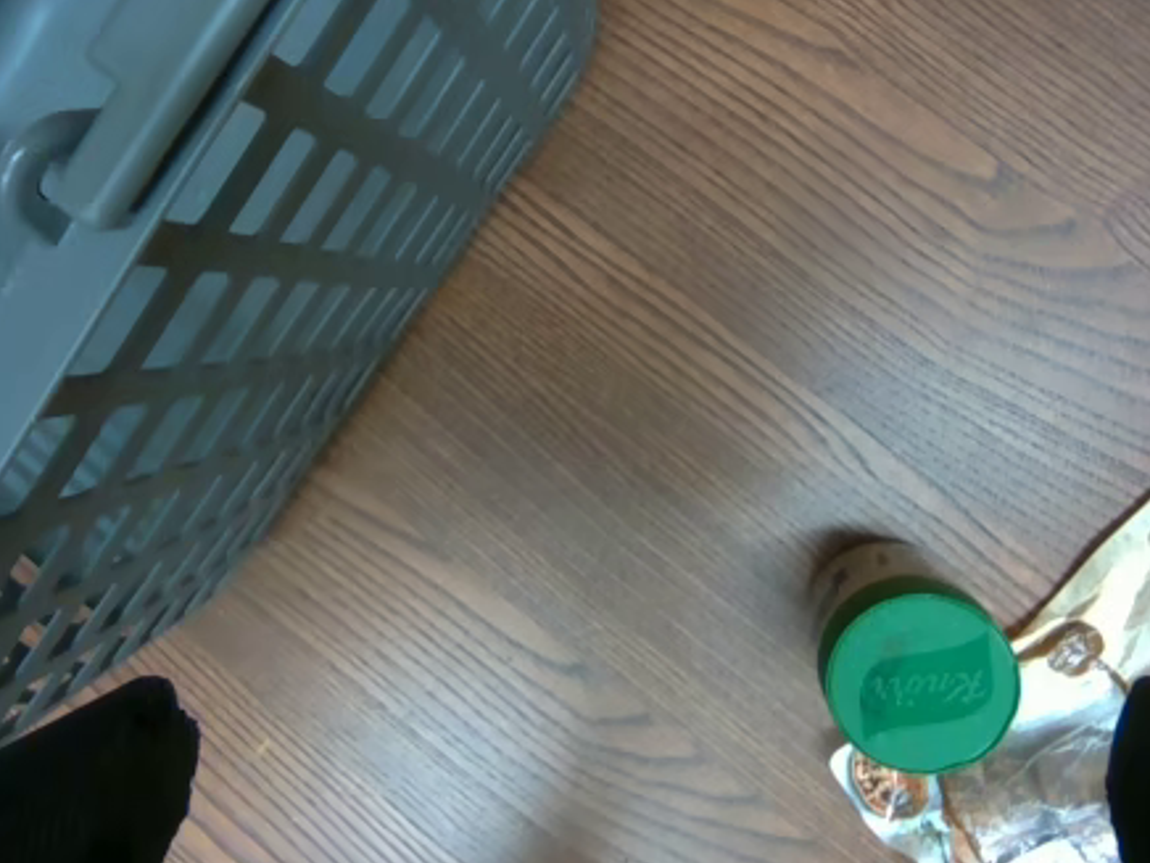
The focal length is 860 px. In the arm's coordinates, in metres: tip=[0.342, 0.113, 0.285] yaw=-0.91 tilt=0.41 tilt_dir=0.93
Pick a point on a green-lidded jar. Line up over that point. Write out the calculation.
Green-lidded jar: pixel (913, 650)
Going straight down, the gripper lands at: (683, 461)
Gap right in the picture: about 0.085 m
Gap up in the picture: about -0.057 m
Picture right, in the arm's axes = (cos(yaw), sin(yaw)) = (cos(-0.91), sin(-0.91)) = (0.614, -0.790)
Picture up, in the arm's axes = (-sin(yaw), cos(yaw)) = (0.790, 0.614)
Move = gap right * picture right + gap up * picture up = 0.085 * (0.614, -0.790) + (-0.057) * (0.790, 0.614) = (0.007, -0.102) m
Target = tip + move = (0.342, 0.113) + (0.007, -0.102) = (0.349, 0.011) m
Length of the move = sqrt(0.007^2 + (-0.102)^2) = 0.102 m
Already lined up (within 0.02 m)? 0.102 >= 0.02, so no
